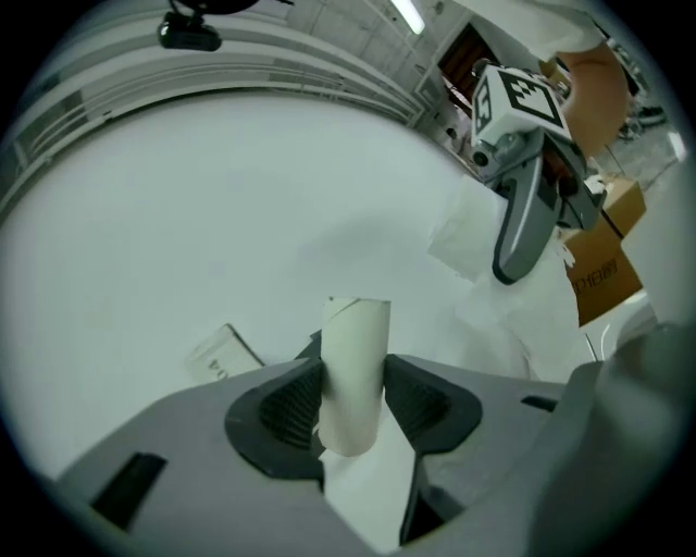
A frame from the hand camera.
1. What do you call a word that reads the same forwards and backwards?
A palindrome
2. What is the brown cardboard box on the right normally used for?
It is normally used for packing, storing or shipping things.
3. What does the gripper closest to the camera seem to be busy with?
Holding a white cylindrical object
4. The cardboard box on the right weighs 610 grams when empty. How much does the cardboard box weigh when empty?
610 grams
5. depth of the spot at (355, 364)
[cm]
Depth: 8.5 cm.
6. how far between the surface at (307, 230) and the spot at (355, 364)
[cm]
I get 29.1 cm.
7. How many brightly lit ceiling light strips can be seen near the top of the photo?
There is one bright light strip near the top.
